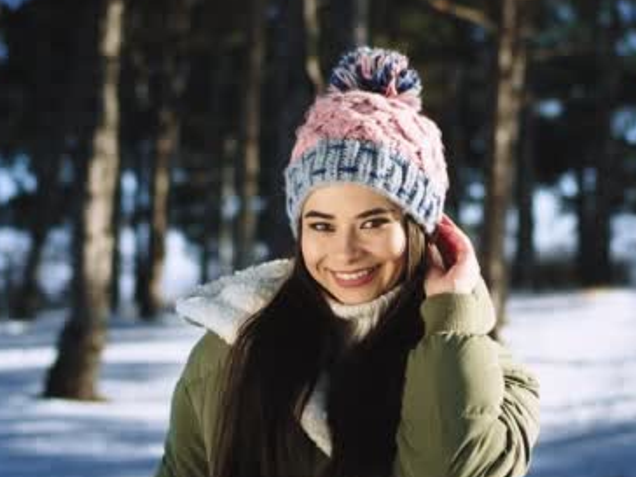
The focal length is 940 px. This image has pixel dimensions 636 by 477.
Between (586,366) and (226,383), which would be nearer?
(226,383)

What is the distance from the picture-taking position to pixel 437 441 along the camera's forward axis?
5.51 ft

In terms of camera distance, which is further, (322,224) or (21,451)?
(21,451)

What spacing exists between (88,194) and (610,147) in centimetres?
1392

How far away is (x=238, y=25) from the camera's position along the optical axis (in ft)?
56.6

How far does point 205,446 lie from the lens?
80.0 inches

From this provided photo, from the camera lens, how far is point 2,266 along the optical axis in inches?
1152

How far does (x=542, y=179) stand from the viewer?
24627 mm

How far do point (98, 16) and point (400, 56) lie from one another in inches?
256

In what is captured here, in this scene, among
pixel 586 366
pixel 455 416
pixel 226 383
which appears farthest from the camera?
pixel 586 366

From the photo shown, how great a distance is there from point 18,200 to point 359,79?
2112 cm

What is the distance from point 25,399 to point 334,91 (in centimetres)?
628

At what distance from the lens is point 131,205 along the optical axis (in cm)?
2523

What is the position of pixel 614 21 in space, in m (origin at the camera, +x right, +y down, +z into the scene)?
(5.68, -4.16, 17.75)

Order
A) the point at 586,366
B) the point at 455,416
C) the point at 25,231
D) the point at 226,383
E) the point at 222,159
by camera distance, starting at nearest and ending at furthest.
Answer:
the point at 455,416 → the point at 226,383 → the point at 586,366 → the point at 222,159 → the point at 25,231

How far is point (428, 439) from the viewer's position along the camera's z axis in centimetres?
169

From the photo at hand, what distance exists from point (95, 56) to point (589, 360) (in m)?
5.87

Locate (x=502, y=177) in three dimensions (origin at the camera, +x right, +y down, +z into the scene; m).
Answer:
(2.08, -0.69, 10.50)

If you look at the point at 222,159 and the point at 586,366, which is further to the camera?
the point at 222,159

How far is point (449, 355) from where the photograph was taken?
170 cm

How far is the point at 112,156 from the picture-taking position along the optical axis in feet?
26.0

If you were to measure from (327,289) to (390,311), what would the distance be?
14cm

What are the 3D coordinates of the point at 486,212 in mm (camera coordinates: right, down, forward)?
(1914, -298, 10553)
